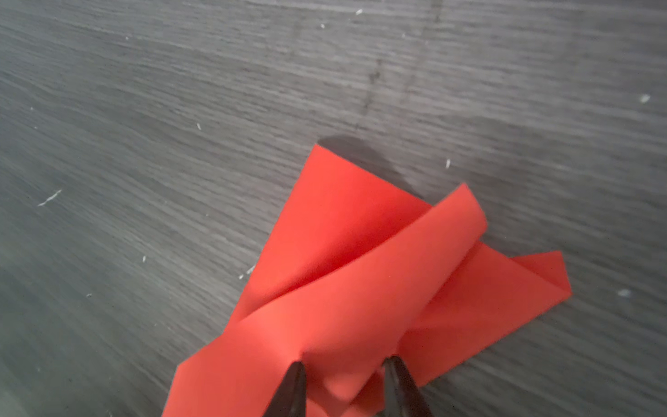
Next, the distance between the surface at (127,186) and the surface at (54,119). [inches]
2.9
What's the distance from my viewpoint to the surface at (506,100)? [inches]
3.4
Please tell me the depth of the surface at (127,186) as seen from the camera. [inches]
5.9
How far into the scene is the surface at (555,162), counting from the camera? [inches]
3.2
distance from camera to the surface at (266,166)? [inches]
4.7
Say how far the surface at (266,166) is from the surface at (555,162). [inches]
3.7
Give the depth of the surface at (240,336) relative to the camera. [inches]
4.3
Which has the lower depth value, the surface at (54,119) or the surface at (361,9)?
surface at (361,9)
